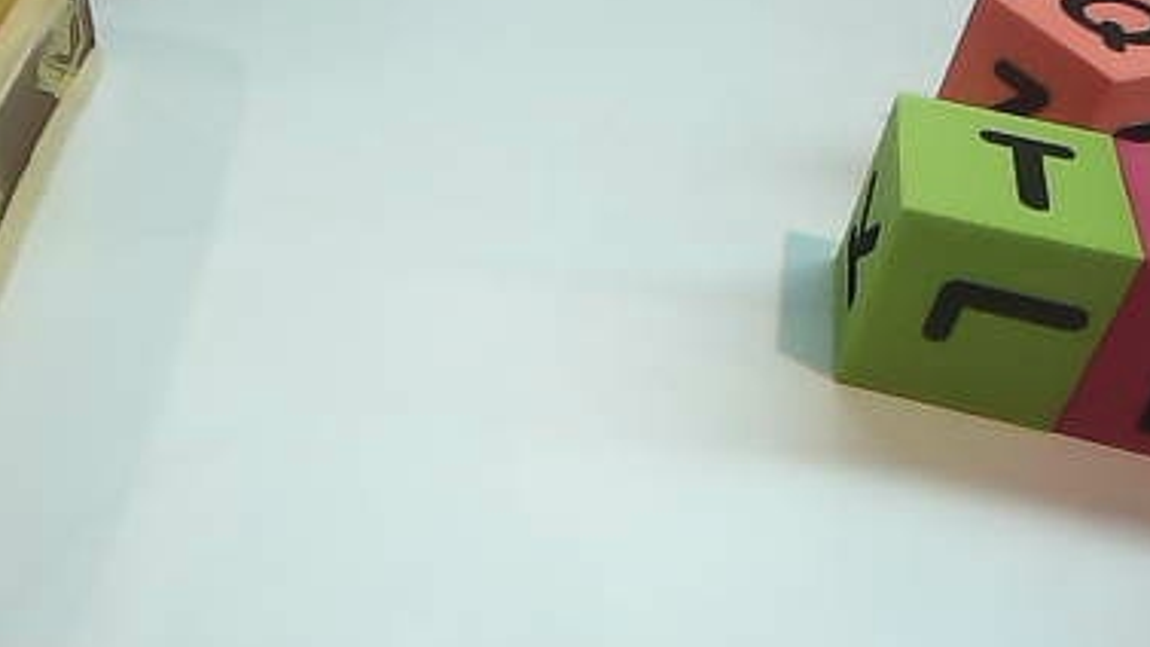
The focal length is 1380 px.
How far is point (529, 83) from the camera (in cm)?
41.0
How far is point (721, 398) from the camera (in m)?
0.311
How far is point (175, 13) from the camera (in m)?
0.418
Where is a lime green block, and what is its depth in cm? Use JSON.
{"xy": [986, 267], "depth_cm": 29.4}
